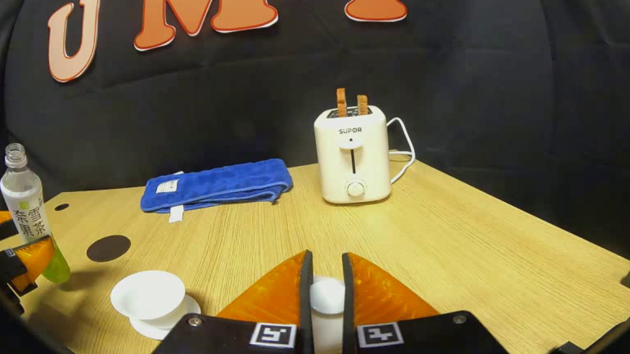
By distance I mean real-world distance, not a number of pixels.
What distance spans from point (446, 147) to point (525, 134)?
26.0cm

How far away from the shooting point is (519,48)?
1.456ft

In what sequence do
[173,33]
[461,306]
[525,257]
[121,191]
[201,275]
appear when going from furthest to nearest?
[121,191], [173,33], [201,275], [525,257], [461,306]

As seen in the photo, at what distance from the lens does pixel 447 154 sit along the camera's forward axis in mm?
734

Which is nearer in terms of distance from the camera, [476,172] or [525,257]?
[525,257]

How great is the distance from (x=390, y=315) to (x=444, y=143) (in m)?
0.762

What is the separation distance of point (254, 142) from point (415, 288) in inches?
22.07

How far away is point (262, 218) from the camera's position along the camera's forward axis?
1.534 feet

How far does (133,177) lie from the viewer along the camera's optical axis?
66.2cm

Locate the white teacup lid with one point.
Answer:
(326,294)

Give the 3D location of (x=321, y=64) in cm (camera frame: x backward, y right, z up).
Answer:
(-58.9, 1.6, 31.3)

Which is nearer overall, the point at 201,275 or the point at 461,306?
the point at 461,306

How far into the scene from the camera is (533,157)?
53.5 cm

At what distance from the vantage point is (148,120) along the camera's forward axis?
59.1 centimetres

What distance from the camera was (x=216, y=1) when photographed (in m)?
0.464

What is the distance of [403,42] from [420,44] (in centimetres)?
5.0

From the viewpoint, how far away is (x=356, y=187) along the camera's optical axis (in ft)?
1.451

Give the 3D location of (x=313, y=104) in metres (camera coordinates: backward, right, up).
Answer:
(-0.641, -0.004, 0.209)
